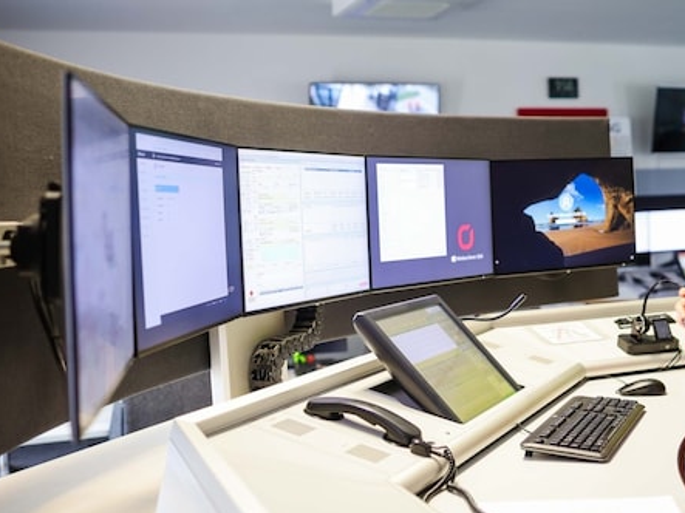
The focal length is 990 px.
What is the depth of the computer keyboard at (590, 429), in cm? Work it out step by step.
Edges: (521, 447), (644, 408)
Real size ≈ 21.6 cm
Apparent size = √((644 - 521)² + (447 - 408)²) = 129 px
Depth = focal length × real size / apparent size = 990 × 21.6 / 129 = 165.8 cm
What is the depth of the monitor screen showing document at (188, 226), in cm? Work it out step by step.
Edges: (168, 133), (171, 343)
Real size ≈ 31.3 cm
Apparent size = √((171 - 168)² + (343 - 133)²) = 210 px
Depth = focal length × real size / apparent size = 990 × 31.3 / 210 = 147.6 cm
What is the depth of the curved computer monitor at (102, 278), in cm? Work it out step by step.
Edges: (74, 73), (81, 437)
Real size ≈ 35.0 cm
Apparent size = √((81 - 74)² + (437 - 73)²) = 364 px
Depth = focal length × real size / apparent size = 990 × 35.0 / 364 = 95.2 cm
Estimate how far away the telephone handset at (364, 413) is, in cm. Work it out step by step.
Edges: (308, 400), (422, 439)
Real size ≈ 17.8 cm
Apparent size = √((422 - 308)² + (439 - 400)²) = 120 px
Depth = focal length × real size / apparent size = 990 × 17.8 / 120 = 146.8 cm
